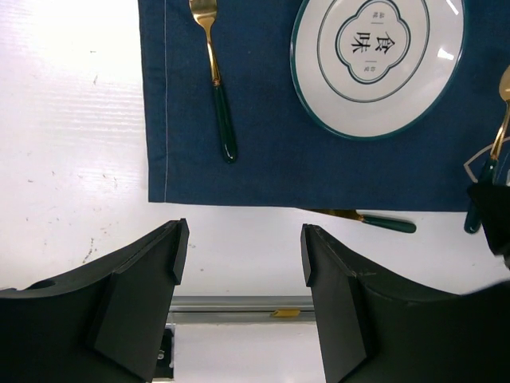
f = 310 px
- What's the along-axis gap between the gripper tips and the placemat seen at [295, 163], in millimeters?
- Approximately 174 millimeters
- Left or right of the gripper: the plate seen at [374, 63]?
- Right
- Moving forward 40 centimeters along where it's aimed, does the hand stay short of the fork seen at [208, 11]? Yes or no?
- No
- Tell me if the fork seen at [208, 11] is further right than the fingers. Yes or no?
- No
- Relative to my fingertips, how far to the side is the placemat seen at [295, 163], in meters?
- 0.051 meters to the right
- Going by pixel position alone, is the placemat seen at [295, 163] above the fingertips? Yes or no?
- Yes
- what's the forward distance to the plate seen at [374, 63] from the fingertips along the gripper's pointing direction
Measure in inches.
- Approximately 9.0 inches
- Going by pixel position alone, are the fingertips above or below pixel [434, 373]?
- Above
